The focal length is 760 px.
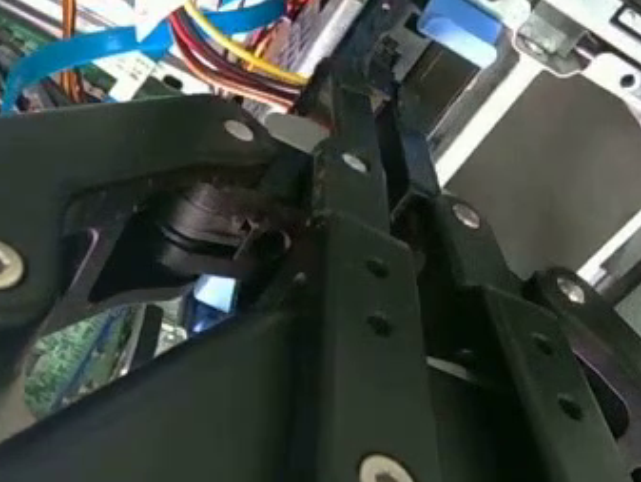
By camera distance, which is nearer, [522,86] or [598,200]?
[522,86]

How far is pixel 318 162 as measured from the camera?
0.382 ft

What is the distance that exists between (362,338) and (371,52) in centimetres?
9.3

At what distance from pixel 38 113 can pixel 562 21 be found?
0.116 m

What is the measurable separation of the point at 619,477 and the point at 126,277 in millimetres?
65

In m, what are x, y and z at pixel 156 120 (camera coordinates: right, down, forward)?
(-0.022, -0.016, 0.101)

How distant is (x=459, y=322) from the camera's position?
0.351 ft

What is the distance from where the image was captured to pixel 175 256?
10.8 cm

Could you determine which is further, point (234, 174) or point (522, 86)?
point (522, 86)

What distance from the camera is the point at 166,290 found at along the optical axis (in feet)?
0.358

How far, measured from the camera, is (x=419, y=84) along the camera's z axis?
16.6 centimetres

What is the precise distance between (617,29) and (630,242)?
0.053m

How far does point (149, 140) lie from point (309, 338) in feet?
0.118

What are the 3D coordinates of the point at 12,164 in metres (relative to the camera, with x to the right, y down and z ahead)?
(-0.034, -0.008, 0.081)

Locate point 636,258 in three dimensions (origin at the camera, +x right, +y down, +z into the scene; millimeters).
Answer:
(72, 4, 173)

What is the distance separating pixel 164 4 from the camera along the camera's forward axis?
162 millimetres

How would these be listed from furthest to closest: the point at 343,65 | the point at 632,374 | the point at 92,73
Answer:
the point at 92,73, the point at 343,65, the point at 632,374

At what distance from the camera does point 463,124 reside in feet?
0.559

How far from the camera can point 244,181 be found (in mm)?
111

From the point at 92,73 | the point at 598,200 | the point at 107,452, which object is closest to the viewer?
the point at 107,452

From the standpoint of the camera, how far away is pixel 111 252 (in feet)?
0.338

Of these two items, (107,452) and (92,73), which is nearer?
(107,452)
